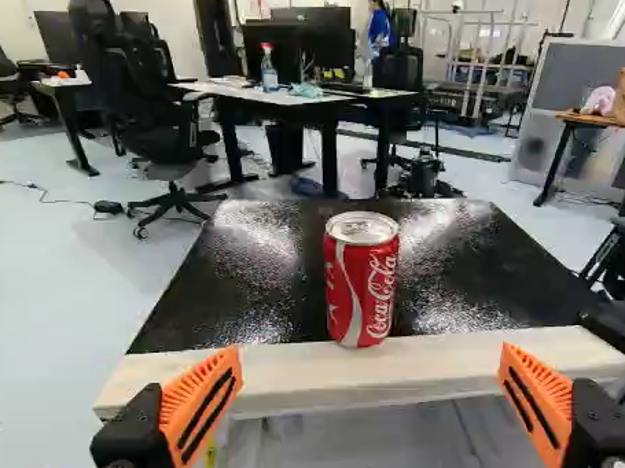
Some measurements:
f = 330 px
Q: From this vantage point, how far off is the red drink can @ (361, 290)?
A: The depth of the red drink can @ (361, 290) is 9.4 in.
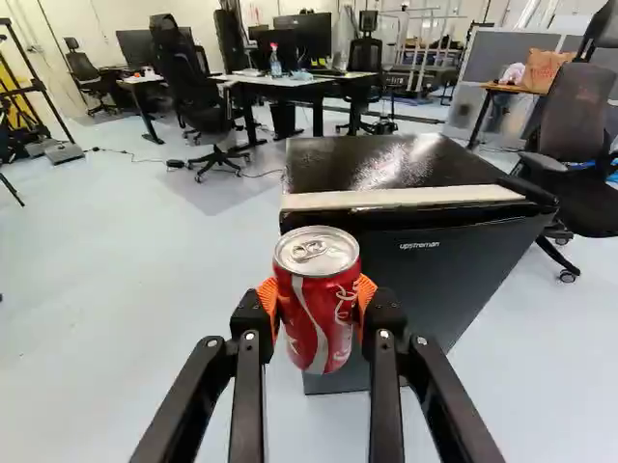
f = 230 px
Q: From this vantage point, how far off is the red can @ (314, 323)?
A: The depth of the red can @ (314, 323) is 5.7 in.
